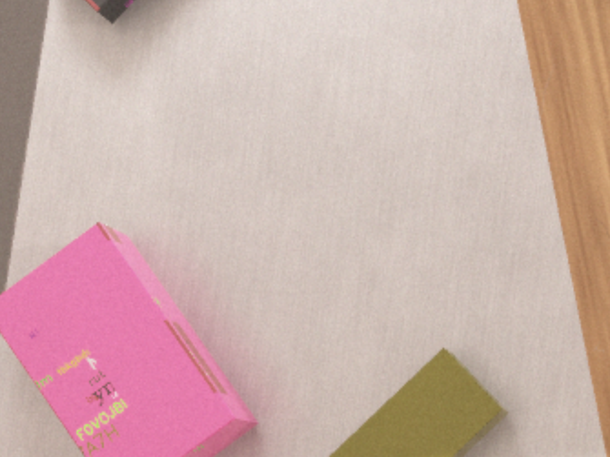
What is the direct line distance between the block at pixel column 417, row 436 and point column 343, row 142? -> about 0.17 metres
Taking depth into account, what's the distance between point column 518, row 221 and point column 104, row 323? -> about 0.23 metres
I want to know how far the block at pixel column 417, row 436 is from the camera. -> about 1.30 metres
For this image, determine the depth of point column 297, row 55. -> about 1.38 metres
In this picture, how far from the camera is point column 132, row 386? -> about 1.31 metres
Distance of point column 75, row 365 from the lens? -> about 1.31 metres
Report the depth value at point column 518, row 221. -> about 1.35 metres
